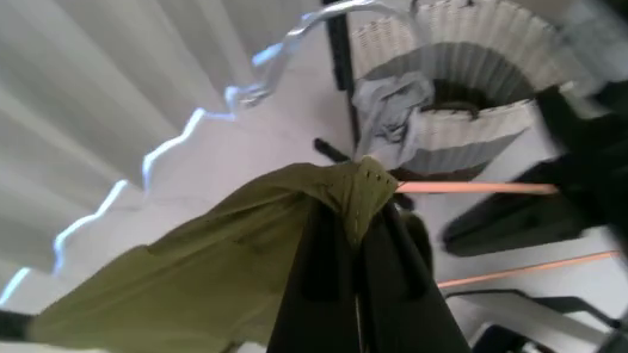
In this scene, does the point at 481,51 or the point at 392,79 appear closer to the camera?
the point at 392,79

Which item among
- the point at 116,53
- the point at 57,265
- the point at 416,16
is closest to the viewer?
the point at 416,16

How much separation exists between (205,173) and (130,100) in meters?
0.35

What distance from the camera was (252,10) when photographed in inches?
53.78

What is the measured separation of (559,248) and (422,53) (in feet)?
2.21

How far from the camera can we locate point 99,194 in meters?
1.39

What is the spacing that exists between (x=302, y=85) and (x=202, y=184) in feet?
1.76

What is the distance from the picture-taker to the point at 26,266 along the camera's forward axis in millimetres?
1249

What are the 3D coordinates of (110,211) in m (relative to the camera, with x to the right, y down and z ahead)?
(-0.748, 0.131, 1.409)

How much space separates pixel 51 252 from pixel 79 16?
82.9cm

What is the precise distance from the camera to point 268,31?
1.50 meters

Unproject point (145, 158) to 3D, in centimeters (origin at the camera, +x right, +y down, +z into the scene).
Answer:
(-62.8, -6.8, 143.7)

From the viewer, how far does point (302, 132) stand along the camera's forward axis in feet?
4.63

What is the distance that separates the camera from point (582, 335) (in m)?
0.77

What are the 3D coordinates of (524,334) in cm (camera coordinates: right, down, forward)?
(43.7, 32.8, 78.5)

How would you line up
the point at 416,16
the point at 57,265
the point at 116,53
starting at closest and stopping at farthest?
the point at 416,16 → the point at 116,53 → the point at 57,265

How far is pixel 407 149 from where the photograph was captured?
0.85 metres

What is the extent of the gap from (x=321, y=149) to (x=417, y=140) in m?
0.51

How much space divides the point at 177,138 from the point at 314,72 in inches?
23.29

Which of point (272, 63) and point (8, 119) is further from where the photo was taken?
point (272, 63)

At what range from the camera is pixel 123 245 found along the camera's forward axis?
4.374ft

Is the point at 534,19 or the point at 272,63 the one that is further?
the point at 272,63

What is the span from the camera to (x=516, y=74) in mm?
1013
